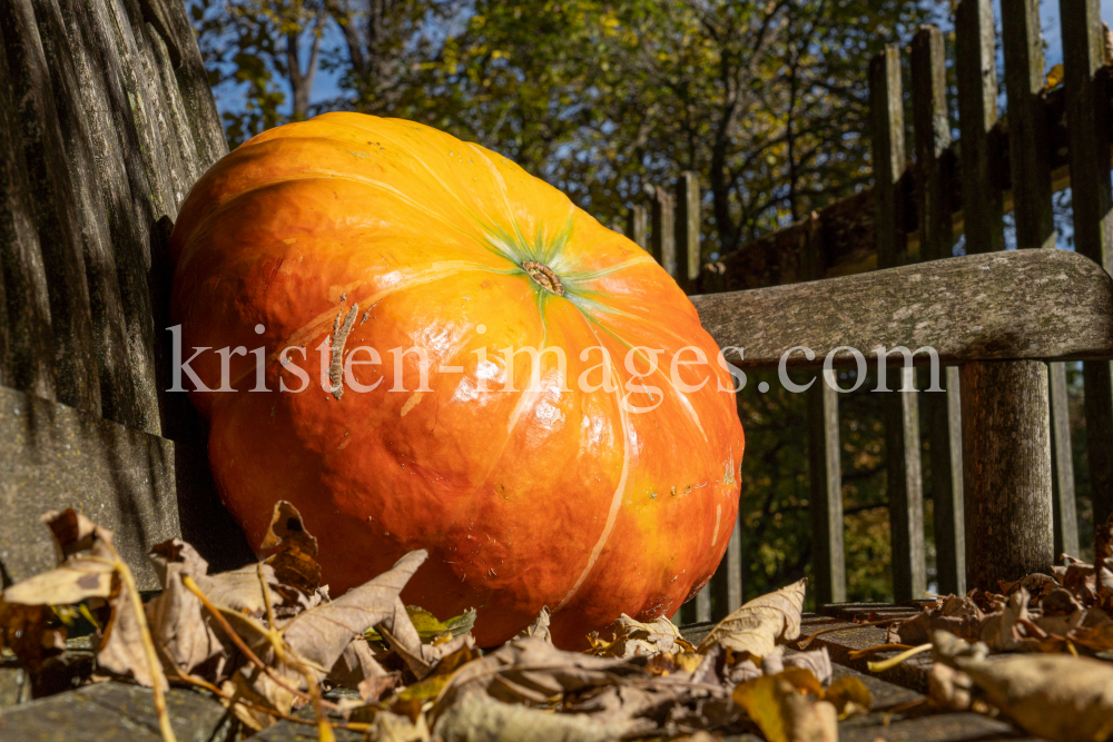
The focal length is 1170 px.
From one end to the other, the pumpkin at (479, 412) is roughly 36.0 cm.
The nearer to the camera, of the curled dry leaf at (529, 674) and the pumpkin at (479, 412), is the curled dry leaf.
